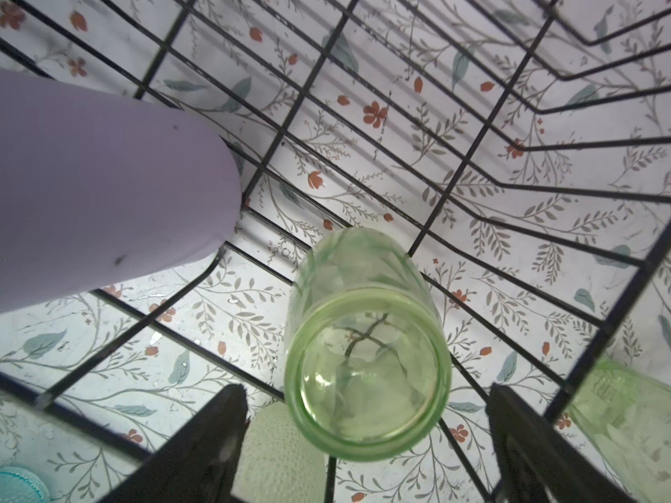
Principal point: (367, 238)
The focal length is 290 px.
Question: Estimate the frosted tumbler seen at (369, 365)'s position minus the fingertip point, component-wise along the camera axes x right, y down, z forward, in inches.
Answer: (0.1, -0.3, 0.4)

